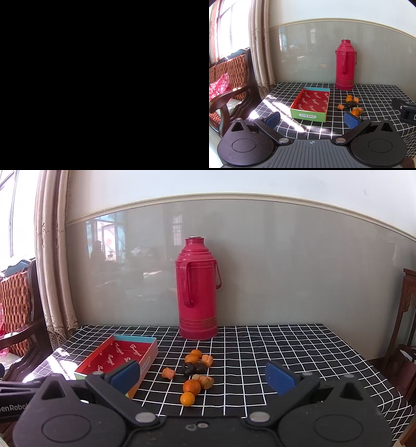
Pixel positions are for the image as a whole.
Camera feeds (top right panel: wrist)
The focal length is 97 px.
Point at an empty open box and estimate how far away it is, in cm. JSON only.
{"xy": [313, 103], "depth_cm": 55.4}
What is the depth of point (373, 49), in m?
0.632
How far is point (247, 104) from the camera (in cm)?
76.7
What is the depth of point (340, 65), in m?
0.619
